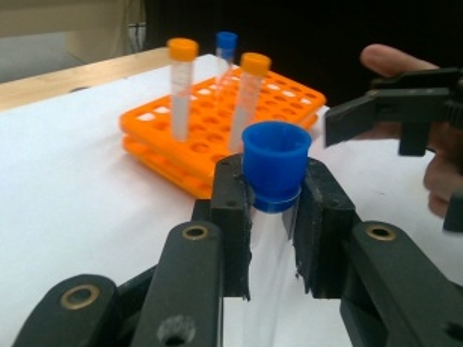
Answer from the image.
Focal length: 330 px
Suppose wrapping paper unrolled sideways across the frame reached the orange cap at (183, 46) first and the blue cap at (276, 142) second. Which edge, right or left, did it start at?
left

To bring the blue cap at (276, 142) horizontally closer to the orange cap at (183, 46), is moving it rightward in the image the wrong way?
yes

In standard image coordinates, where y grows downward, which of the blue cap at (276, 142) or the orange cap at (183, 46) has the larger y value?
the blue cap

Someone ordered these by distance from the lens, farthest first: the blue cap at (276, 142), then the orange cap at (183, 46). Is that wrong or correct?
wrong

